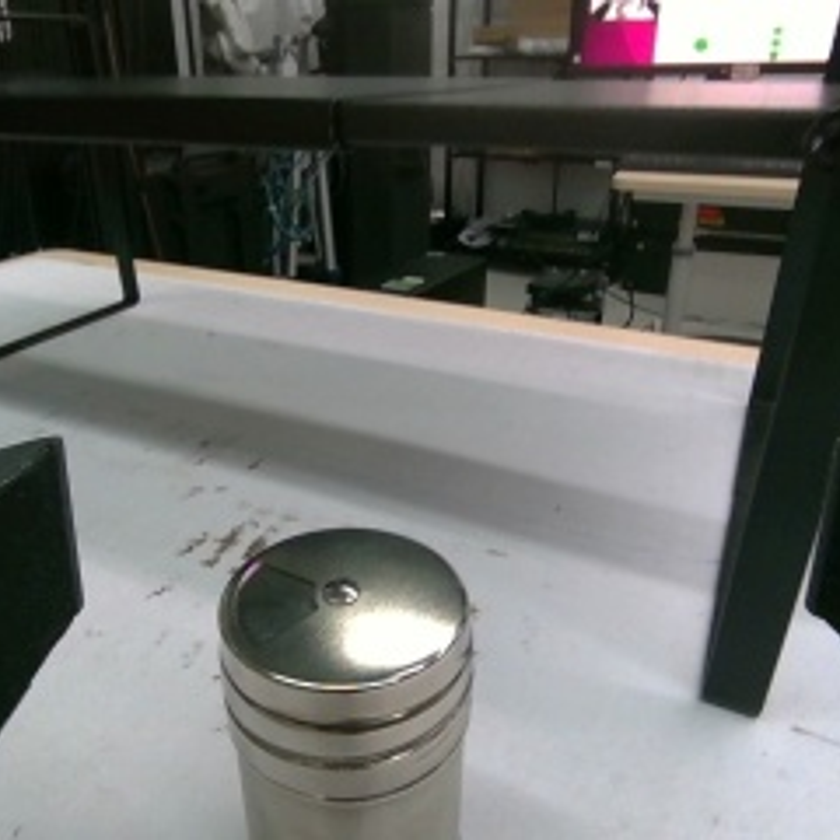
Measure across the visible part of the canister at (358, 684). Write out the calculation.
Physical size: about 3.7 cm
Edge pixels: (225, 684), (470, 684)
Apparent size = 470 - 225 = 245 px
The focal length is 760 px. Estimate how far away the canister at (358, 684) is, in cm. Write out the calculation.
Distance from the camera = focal length * physical size / apparent size = 760 * 3.7 / 245 = 11.5 cm
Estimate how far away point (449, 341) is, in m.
0.455
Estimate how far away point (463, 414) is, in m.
0.364
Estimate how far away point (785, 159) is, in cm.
15.1
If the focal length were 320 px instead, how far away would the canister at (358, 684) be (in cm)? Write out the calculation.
Distance from the camera = focal length * physical size / apparent size = 320 * 3.7 / 245 = 4.8 cm
